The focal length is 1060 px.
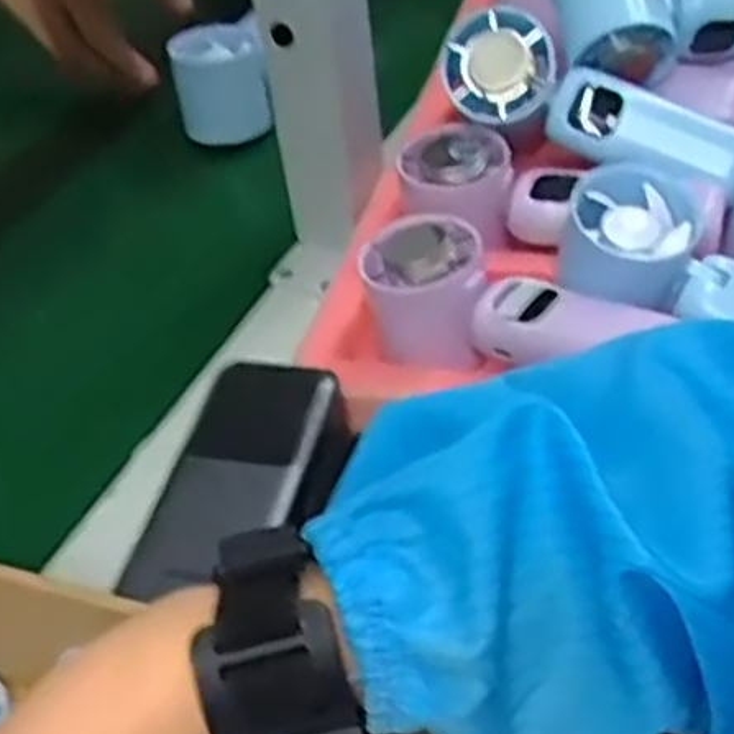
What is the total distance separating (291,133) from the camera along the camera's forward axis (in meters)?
0.515

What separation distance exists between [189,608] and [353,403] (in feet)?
0.651

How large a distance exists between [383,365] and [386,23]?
1.479 ft

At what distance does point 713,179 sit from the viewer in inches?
19.02

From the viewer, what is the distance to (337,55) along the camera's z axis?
477mm

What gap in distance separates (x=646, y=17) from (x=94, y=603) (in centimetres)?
36.0

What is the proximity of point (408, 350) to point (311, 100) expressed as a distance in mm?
132

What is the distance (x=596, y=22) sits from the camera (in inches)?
20.18

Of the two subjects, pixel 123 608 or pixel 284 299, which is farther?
pixel 284 299

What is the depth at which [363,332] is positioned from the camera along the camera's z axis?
0.480 metres

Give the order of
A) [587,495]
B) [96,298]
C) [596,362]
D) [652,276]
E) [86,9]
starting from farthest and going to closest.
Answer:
[96,298] → [86,9] → [652,276] → [596,362] → [587,495]

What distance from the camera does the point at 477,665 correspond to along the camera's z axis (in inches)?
9.60

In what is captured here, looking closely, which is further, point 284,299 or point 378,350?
point 284,299

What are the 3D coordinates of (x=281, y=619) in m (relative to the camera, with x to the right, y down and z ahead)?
(-0.021, 0.061, 0.255)

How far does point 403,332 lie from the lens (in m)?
0.450

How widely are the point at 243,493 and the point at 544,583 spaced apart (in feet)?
0.531

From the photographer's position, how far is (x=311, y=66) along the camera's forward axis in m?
0.483

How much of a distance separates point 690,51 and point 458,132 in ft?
0.398

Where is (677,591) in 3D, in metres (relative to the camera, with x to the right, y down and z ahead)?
(0.069, 0.050, 0.231)

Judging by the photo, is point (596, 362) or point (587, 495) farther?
point (596, 362)

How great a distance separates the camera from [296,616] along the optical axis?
25.5 centimetres

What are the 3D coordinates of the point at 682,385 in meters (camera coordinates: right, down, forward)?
(0.088, 0.005, 0.291)

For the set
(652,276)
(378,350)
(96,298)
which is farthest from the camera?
(96,298)
